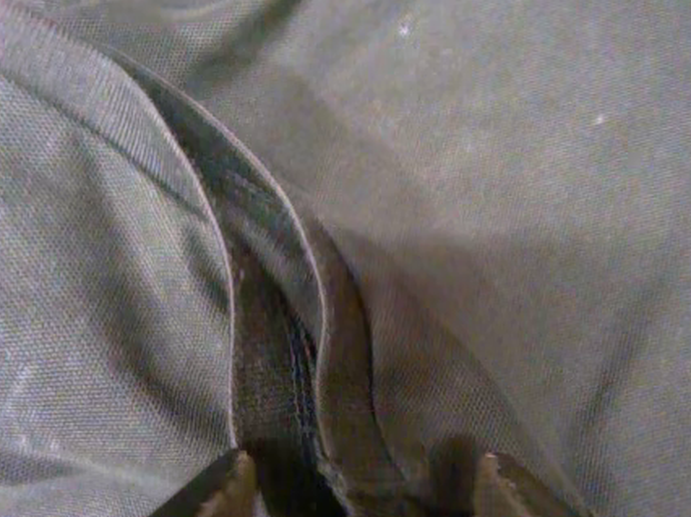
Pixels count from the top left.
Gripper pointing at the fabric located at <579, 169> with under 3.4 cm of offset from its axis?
no
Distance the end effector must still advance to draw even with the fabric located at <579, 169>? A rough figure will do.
around 3 in
